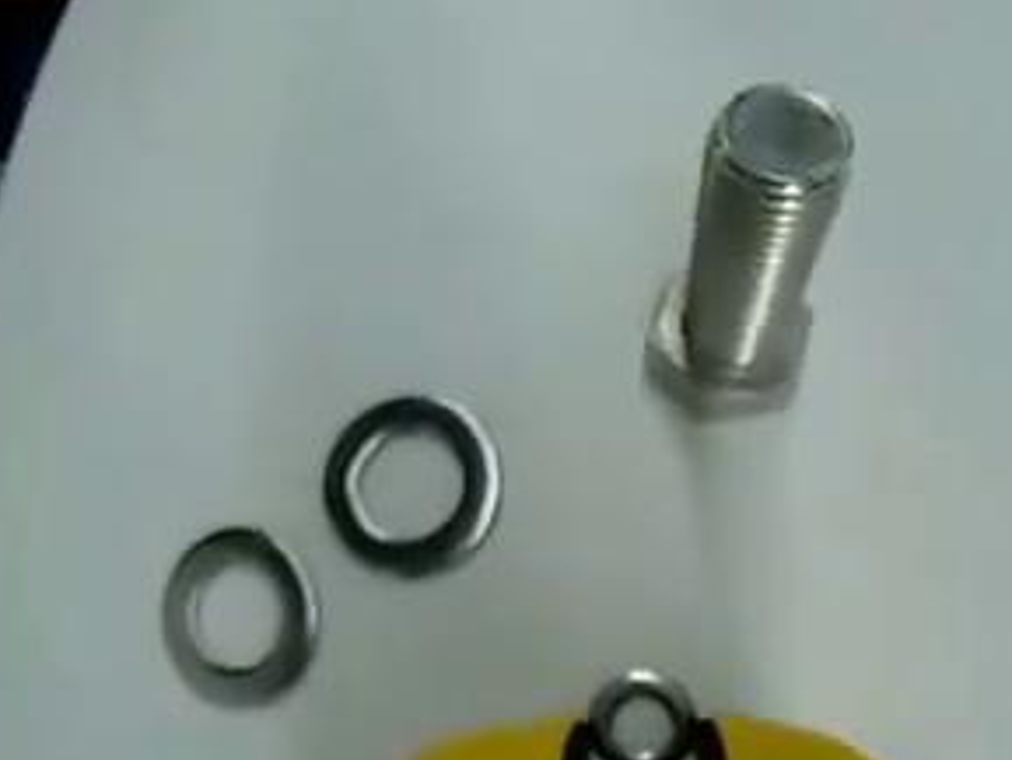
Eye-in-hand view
Q1. Does a band rising from the image's bottom edge touch the large bolt at (733, 320) before it touches the pinched small washer at (639, 688)?
A. no
B. yes
A1. A

Q2. Taking x to grow rightward, would the offset dx = x_object - x_centre for the large bolt at (733, 320) be negative or positive?
A. negative
B. positive
A2. B

